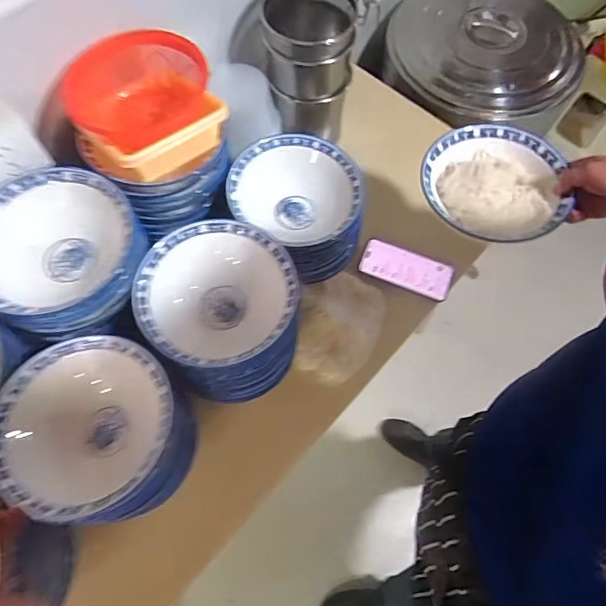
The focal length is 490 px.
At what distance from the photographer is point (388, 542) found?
1402 mm

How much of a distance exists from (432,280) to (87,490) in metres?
0.64

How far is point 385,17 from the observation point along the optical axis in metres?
1.27

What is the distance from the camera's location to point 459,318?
1462 millimetres

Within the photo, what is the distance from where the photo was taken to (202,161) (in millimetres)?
680

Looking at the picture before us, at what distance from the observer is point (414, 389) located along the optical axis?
59.50 inches

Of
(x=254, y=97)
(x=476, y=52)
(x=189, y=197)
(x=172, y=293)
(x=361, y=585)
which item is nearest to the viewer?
(x=172, y=293)

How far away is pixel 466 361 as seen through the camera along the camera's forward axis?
146.1cm

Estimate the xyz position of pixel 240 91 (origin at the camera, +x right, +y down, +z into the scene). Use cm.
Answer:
(-11.0, -37.4, 86.7)

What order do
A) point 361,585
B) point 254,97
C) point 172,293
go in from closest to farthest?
point 172,293
point 254,97
point 361,585

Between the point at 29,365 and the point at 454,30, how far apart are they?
4.067 feet

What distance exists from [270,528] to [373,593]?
13.43 inches

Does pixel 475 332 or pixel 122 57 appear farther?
pixel 475 332

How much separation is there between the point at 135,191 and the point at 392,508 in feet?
3.93

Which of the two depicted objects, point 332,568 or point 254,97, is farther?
point 332,568

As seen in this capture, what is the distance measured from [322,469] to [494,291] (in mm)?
734

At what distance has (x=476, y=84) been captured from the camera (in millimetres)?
1118

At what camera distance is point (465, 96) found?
1.12 metres

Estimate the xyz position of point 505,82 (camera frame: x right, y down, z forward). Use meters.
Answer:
(0.451, -0.493, 1.097)

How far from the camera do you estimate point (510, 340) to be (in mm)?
1386

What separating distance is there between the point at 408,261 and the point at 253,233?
36.8cm

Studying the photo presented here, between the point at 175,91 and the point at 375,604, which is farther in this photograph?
the point at 375,604

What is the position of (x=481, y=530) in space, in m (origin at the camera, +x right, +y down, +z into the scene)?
(0.172, 0.219, 0.475)
